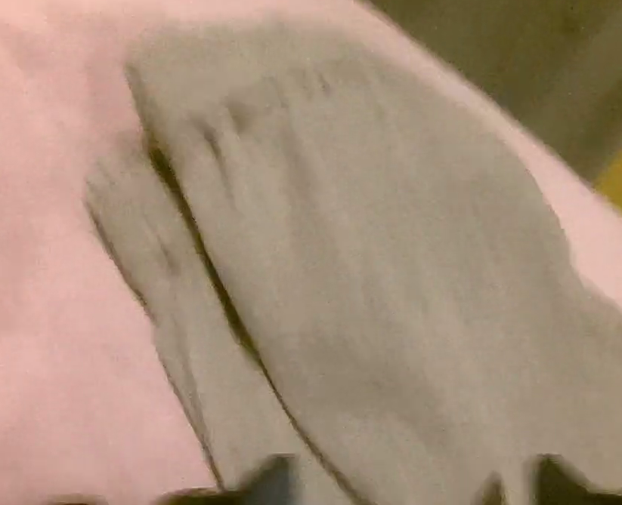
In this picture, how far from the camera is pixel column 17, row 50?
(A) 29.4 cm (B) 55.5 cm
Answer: (A) 29.4 cm
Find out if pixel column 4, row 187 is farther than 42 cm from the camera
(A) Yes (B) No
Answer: (B) No
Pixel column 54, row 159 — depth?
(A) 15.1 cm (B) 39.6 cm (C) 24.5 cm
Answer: (C) 24.5 cm
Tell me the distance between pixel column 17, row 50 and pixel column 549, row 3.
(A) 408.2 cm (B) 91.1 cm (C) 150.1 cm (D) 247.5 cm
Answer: (B) 91.1 cm
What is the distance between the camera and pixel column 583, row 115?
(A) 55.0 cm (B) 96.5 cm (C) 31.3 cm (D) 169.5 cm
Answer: (B) 96.5 cm
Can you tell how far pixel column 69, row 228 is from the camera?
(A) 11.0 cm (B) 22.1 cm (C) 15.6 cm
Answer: (B) 22.1 cm
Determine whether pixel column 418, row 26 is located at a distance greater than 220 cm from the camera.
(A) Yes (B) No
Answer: (B) No
